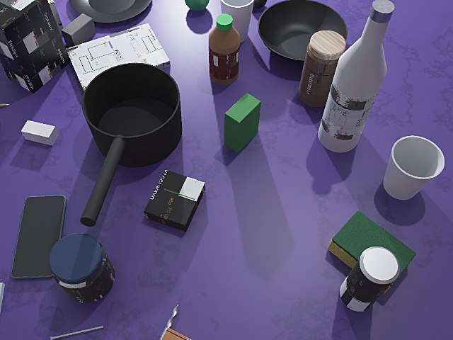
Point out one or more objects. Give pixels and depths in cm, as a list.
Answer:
- bottle [356,83]: 73.8 cm
- cup [414,163]: 83.9 cm

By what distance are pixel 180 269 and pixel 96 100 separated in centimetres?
35.4

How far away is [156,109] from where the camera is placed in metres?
0.937

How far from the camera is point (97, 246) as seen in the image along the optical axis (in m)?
0.686

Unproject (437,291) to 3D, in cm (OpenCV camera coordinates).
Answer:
(33.1, 19.1, 75.3)

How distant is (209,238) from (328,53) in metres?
0.378

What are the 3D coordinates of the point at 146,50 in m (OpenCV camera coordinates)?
(-0.169, -0.251, 1.007)

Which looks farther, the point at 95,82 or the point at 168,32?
the point at 168,32

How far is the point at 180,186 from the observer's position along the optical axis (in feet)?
2.687

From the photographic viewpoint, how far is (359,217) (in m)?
0.775

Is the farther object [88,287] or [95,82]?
[95,82]

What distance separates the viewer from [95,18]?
41.85 inches

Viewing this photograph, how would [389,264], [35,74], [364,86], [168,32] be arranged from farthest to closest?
[168,32] > [35,74] > [364,86] > [389,264]

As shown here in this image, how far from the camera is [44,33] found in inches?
35.68

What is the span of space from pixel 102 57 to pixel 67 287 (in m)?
0.512

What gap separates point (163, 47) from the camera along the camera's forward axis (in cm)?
103.4

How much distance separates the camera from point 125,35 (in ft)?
3.380

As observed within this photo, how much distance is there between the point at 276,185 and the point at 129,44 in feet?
1.468
